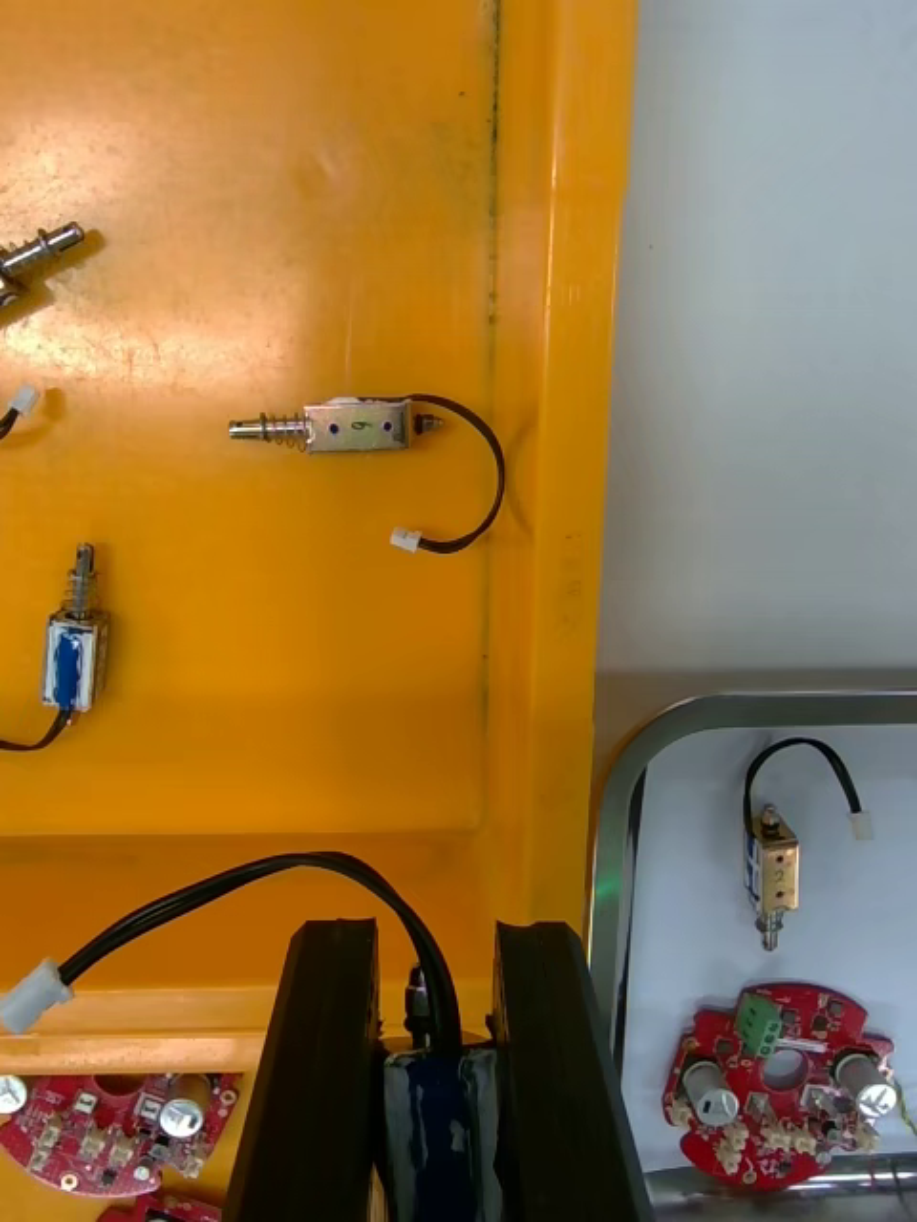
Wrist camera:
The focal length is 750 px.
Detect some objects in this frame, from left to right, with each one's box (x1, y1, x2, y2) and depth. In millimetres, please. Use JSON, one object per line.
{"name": "red circuit board", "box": [0, 1075, 241, 1197], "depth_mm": 285}
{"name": "yellow plastic tray", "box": [0, 0, 634, 1073], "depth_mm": 211}
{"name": "red circuit board", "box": [99, 1193, 222, 1222], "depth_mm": 306}
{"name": "silver metal tray", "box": [588, 689, 917, 1222], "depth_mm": 312}
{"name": "red circuit board", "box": [663, 983, 894, 1191], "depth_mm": 294}

